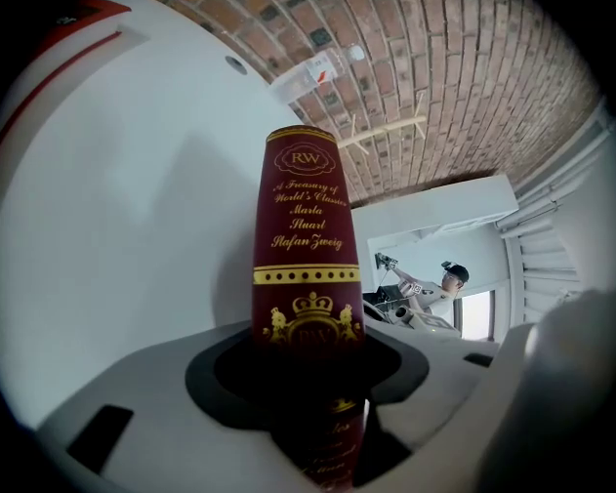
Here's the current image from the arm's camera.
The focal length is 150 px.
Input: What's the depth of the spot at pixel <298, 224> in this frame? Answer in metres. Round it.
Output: 0.08
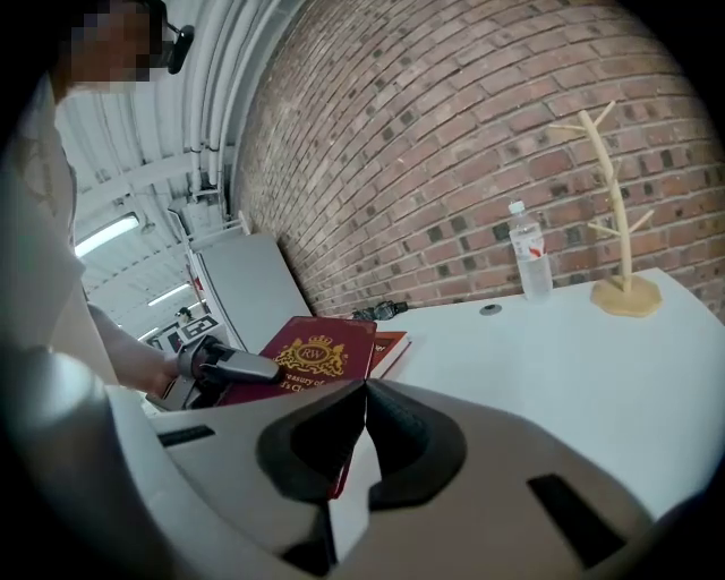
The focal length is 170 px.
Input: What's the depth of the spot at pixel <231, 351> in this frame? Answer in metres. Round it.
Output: 0.18
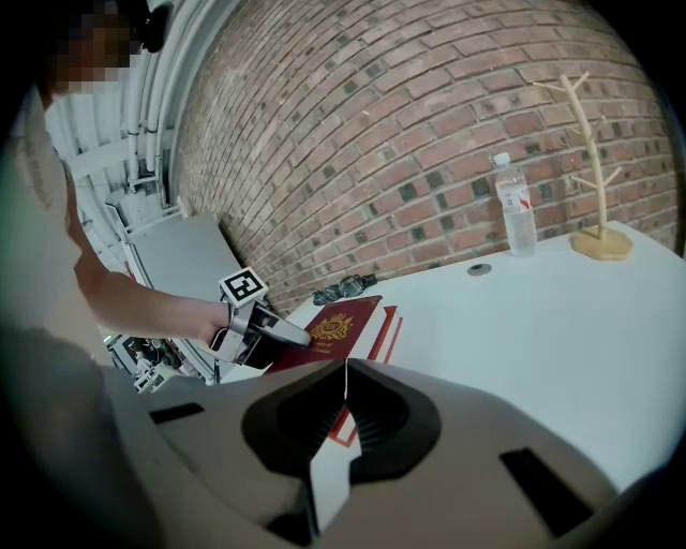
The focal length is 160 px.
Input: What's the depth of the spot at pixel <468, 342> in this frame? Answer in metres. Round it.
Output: 0.20
